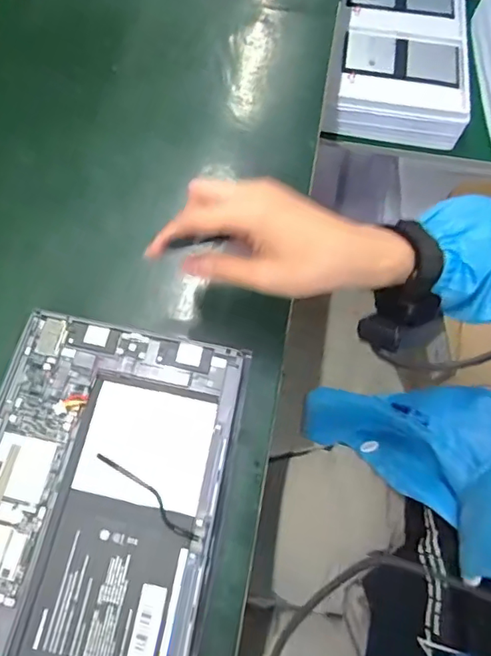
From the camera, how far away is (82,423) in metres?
0.38

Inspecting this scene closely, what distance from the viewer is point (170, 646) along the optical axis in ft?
1.10

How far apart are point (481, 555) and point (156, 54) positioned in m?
0.54

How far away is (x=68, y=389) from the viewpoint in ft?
1.24

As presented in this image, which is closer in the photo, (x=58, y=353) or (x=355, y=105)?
(x=58, y=353)

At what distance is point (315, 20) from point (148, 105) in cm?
22.5

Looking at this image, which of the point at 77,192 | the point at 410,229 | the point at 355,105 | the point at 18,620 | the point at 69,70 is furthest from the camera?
the point at 355,105

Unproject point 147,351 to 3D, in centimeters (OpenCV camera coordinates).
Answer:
(-7.4, 1.6, 39.4)

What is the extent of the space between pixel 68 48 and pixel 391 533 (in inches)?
23.24

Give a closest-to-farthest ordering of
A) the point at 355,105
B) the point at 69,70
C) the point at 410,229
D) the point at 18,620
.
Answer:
the point at 18,620 < the point at 410,229 < the point at 69,70 < the point at 355,105

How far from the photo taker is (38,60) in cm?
51.5

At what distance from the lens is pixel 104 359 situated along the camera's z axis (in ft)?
1.28

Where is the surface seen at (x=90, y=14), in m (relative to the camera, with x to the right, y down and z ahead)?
(-0.177, -0.358, 0.547)

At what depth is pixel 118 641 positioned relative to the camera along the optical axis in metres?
0.33

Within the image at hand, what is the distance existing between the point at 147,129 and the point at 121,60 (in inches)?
3.76

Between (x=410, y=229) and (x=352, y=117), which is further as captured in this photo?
(x=352, y=117)

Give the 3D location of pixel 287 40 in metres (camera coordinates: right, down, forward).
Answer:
(0.048, -0.326, 0.557)

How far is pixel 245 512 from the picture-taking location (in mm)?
386

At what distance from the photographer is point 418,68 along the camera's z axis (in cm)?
76.2

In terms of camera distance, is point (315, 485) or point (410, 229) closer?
point (410, 229)

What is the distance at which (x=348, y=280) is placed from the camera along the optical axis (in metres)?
0.36

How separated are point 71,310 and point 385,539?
14.27 inches

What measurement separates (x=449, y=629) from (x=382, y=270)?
11.85 inches
